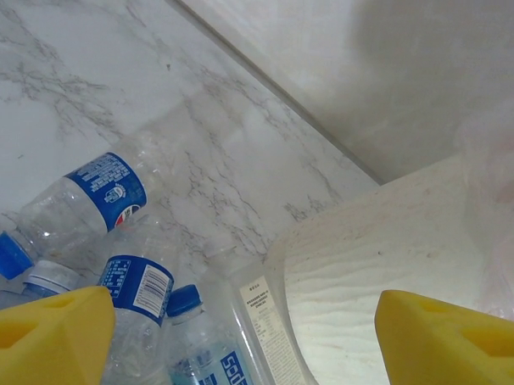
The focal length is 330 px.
If the blue-labelled bottle located at [207, 368] were pushed straight toward the white cap located at [51, 276], which way would it move from the camera's view, right or left? Answer: Left
As the camera sees it, are both 'the gripper isn't left of the white cap located at [51, 276]' and 'the white cap located at [51, 276] isn't right of the gripper' true? Answer: Yes
